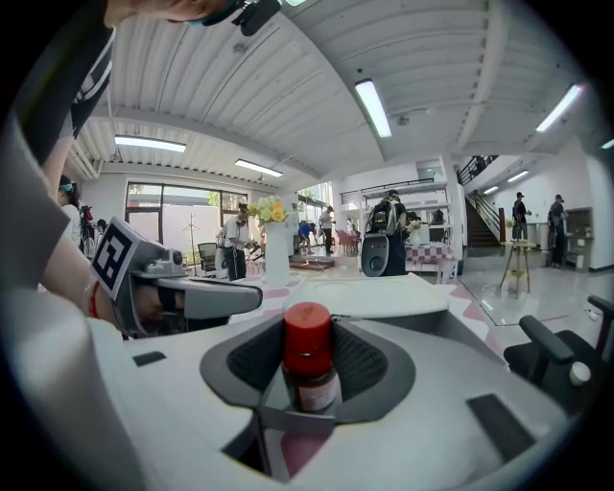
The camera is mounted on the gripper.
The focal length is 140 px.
Query: Give the depth of the point at (427, 226) relative to the camera.
Result: Around 154 cm.
Query: Please compare the small bottle and the point at (223, 156) and say which is nearer to the camera.
Result: The small bottle.
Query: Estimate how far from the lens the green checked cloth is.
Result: I can't spot any green checked cloth.
